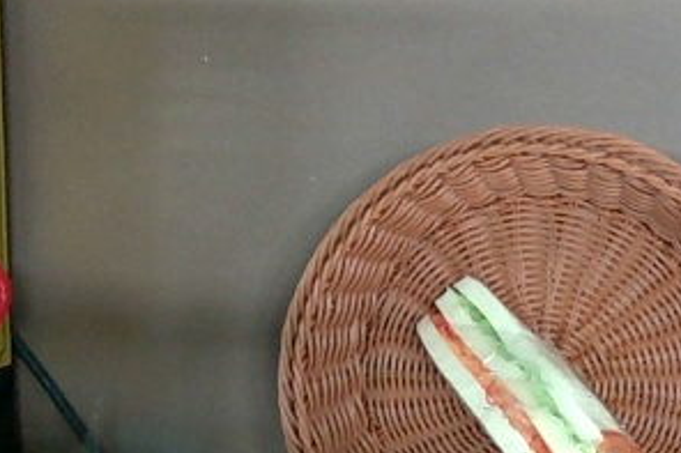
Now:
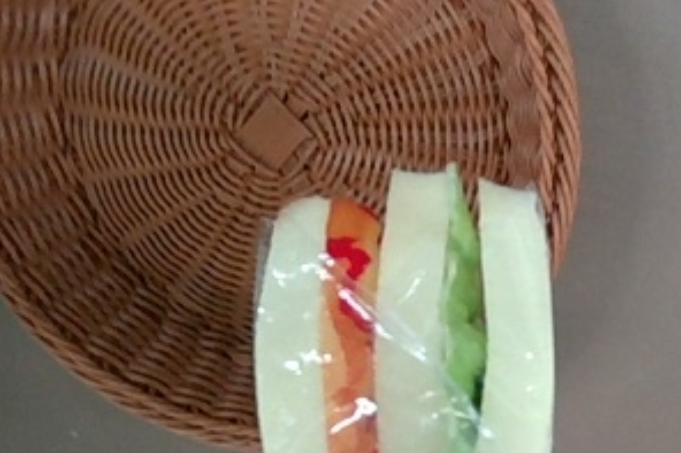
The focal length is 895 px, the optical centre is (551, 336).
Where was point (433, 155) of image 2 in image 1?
[671, 369]
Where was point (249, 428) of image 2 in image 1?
out of view
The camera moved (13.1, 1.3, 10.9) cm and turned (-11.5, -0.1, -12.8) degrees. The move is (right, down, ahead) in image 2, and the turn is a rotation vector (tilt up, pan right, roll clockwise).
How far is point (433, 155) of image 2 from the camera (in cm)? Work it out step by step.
In image 1: (671, 369)
Lens distortion: small
With the camera's turn undone = (671, 369) rotated by (11.5, 0.1, 12.8) degrees = (684, 216)
Shift in x = 684 - 433 = 251 px
Pixels from centre = 684 - 551 = 133 px
Depth = (focal length * move right - pixels from centre * move ahead) / shift = (895 * 13.1 - 133 * 10.9) / 251 = (11724.5 - 1449.7) / 251 = 10274.8 / 251 = 40.9 cm
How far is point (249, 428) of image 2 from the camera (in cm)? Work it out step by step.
In image 1: out of view, so can't triangulate
Depth ≈ 42.8 cm
